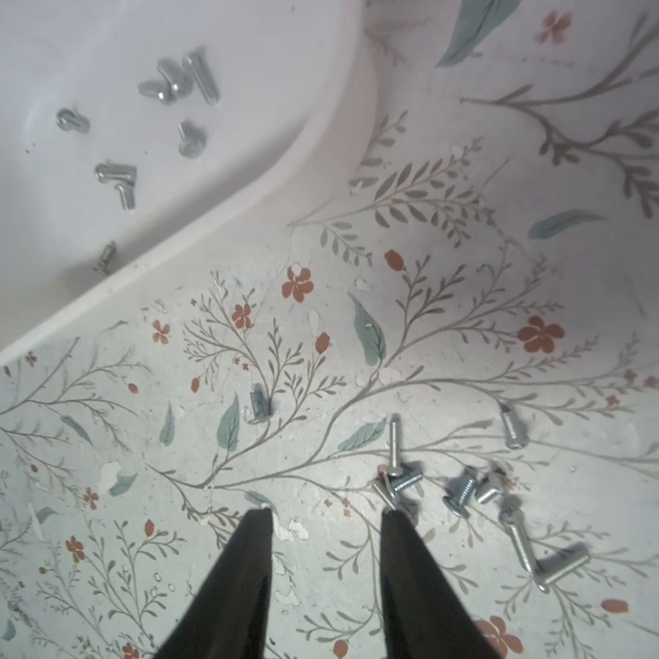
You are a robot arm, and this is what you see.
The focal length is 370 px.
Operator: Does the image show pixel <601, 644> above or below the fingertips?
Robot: below
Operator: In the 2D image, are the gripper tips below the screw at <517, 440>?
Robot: yes
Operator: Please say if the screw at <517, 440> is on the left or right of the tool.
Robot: right
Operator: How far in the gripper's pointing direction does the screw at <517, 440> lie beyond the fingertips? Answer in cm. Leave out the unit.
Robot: 4.8
